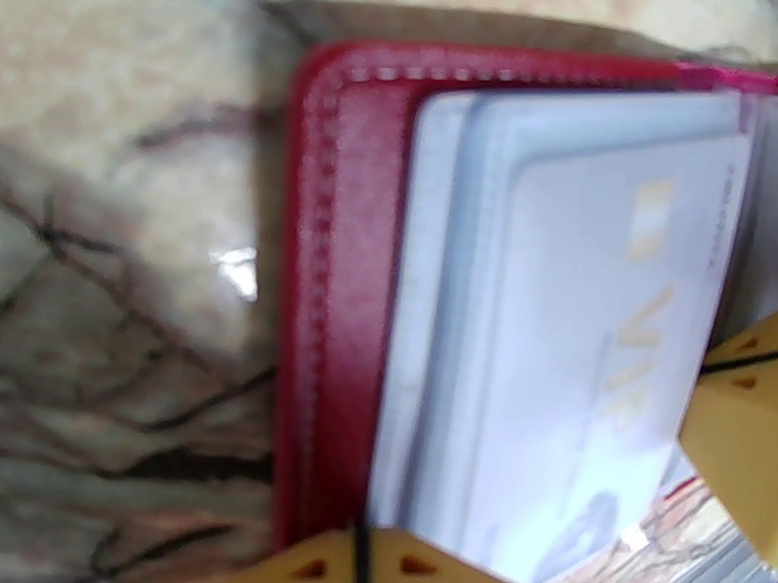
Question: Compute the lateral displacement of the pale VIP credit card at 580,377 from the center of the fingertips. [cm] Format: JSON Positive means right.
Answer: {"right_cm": 3.7}

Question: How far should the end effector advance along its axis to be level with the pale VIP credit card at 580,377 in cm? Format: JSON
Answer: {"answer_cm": 0.8}

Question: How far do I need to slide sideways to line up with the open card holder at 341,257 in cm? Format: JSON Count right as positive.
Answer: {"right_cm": 0.3}

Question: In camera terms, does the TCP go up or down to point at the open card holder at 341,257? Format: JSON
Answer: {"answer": "up"}

